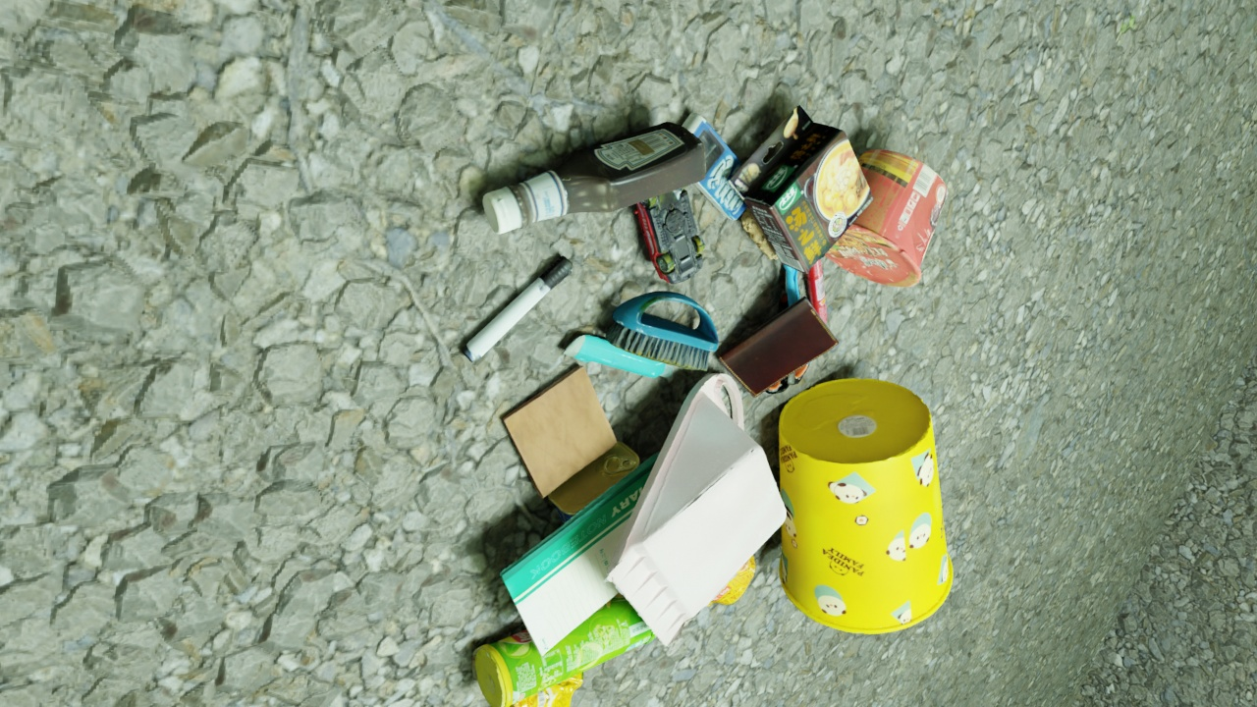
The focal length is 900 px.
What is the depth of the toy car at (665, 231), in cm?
87.5
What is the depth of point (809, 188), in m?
0.89
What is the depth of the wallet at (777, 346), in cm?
104.5
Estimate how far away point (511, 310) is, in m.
0.82
